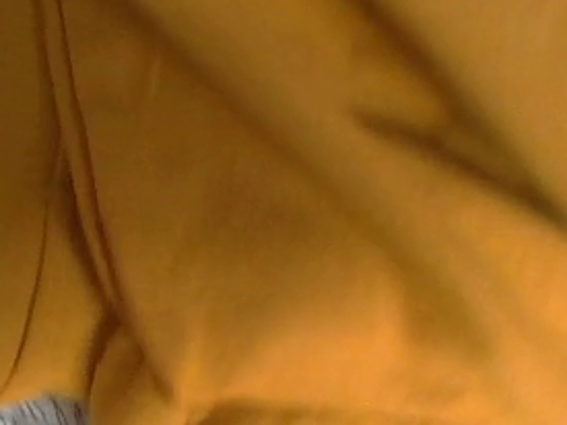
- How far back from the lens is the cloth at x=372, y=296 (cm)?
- 15.1 cm
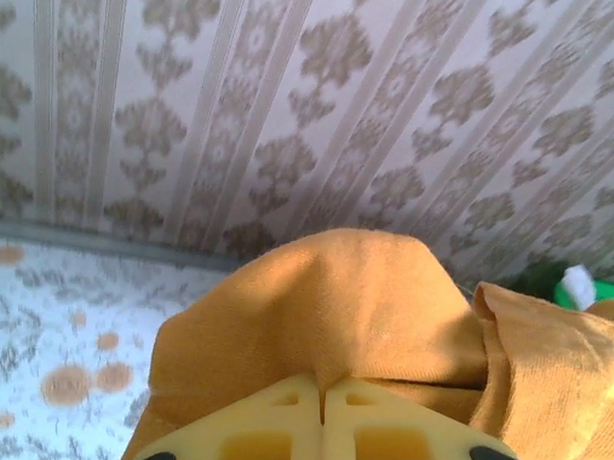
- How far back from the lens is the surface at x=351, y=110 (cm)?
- 47.4 cm
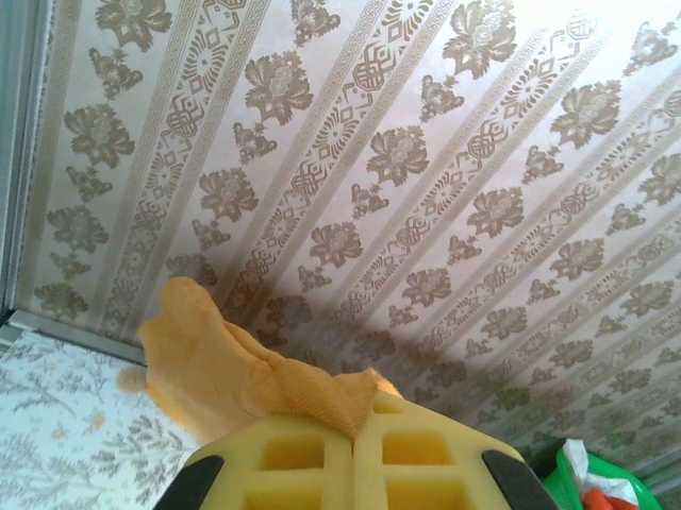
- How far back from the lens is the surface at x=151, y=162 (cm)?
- 44.7 cm
